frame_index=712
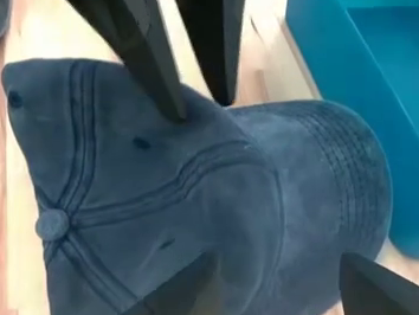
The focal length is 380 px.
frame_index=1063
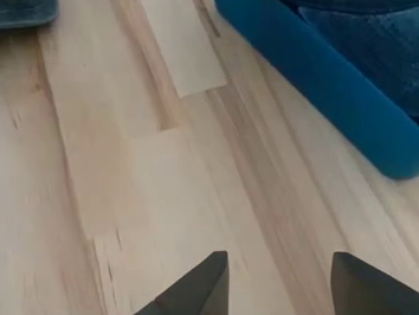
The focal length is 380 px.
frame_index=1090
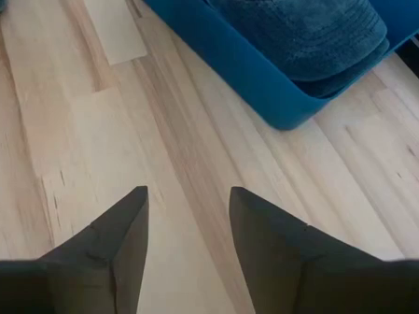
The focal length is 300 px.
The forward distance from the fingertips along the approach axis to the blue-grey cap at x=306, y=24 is 18.5 cm.
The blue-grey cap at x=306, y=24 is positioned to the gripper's right.
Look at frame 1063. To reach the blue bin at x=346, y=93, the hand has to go right.
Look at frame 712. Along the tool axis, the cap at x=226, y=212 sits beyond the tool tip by 5.6 cm.
